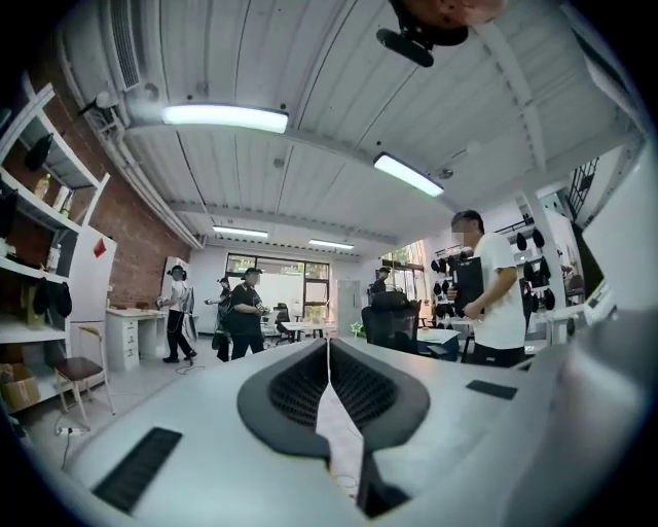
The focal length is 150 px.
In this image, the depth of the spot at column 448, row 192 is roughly 2339 millimeters.
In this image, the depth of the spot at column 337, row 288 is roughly 5029 millimeters.
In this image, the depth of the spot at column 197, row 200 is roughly 2475 millimeters.
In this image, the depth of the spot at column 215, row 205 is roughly 2723 millimeters.
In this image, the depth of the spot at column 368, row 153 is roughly 1794 millimeters.
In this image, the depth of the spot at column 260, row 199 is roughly 2720 millimeters.
